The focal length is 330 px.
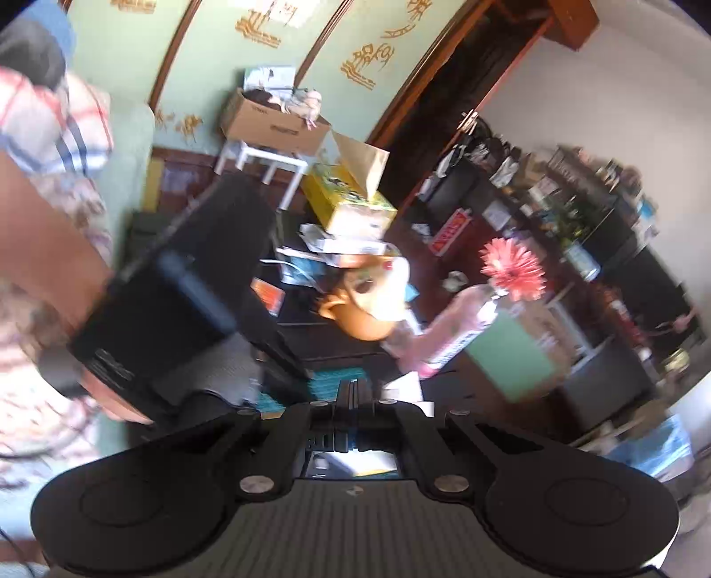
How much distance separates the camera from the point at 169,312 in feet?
0.26

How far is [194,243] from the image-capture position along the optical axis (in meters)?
0.08

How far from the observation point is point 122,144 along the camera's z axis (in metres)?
0.52

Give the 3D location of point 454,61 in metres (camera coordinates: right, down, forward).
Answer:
(0.809, -2.044, 2.060)

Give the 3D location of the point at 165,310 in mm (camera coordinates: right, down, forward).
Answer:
(-51, 0, 78)

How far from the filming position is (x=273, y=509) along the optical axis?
1.89 inches

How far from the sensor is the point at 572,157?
172.4 cm

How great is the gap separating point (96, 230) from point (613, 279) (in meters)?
2.27

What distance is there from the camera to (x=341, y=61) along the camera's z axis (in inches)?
55.20

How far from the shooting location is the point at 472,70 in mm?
1943

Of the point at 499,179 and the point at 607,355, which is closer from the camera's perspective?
the point at 607,355

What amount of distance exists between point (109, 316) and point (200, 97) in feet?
5.64

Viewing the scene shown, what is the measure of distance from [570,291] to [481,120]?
1.49 m

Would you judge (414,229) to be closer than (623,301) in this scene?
No

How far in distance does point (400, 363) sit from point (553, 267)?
5.345 feet

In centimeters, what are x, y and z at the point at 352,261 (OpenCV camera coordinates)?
(-0.5, -7.4, 49.6)

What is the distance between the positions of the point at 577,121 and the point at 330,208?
2401 millimetres

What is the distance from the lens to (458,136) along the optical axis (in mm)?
2026

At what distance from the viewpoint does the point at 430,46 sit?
148.0 centimetres

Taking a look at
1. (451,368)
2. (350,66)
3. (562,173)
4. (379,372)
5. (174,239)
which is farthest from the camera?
(562,173)

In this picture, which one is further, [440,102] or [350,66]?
[440,102]

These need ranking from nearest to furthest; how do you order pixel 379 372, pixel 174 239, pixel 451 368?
pixel 174 239, pixel 379 372, pixel 451 368

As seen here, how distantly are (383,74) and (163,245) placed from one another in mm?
2019
